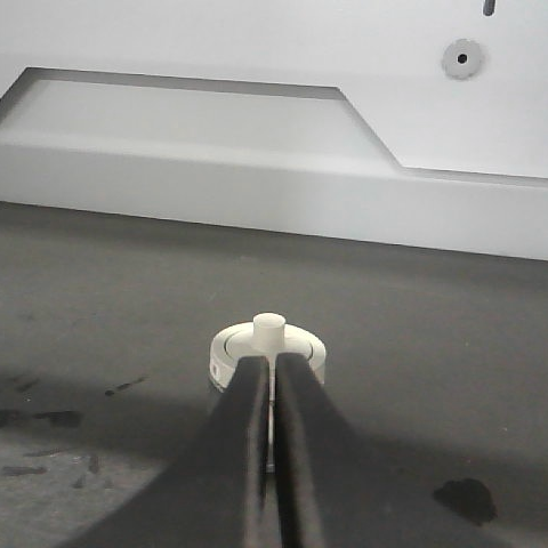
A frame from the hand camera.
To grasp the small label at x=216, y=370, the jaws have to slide left.
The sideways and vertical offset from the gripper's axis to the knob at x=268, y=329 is 0.1 in right and 4.5 in down.
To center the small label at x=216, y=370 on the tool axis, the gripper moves 1.3 in left and 5.4 in down.
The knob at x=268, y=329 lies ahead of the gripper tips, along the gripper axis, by 9.4 in.
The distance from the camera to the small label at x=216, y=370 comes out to 15.0 in.
